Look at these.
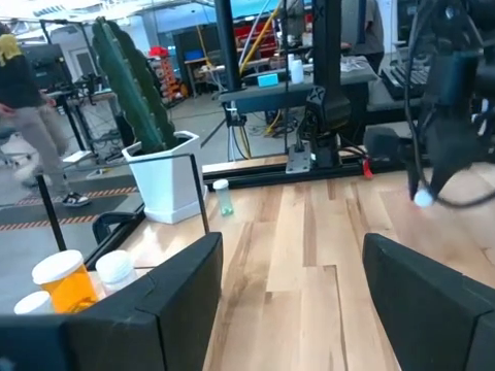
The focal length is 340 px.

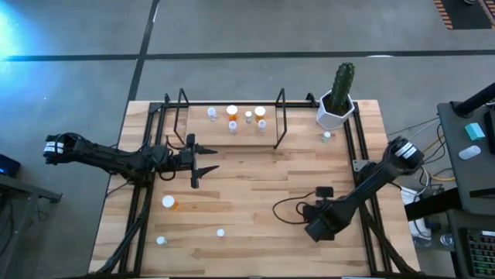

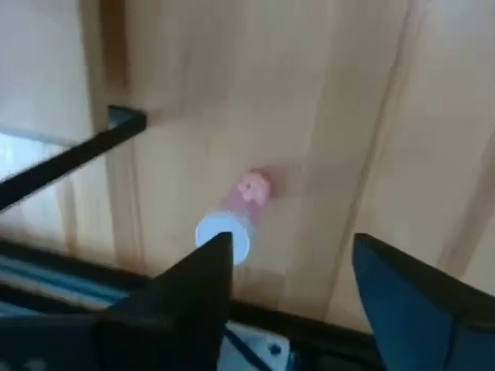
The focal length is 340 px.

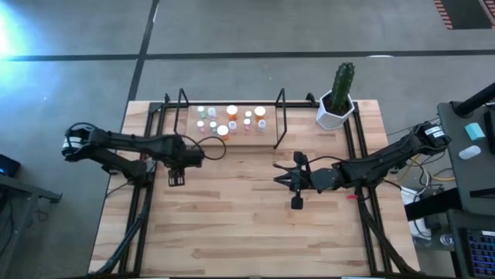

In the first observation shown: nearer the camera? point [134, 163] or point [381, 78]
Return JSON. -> {"estimate": "point [134, 163]"}
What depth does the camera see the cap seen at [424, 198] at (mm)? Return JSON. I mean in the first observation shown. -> {"estimate_mm": 469}
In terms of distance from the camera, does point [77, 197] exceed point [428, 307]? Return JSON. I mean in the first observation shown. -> {"estimate": true}
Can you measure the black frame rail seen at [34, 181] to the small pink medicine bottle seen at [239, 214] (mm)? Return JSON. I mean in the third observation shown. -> {"estimate_mm": 83}
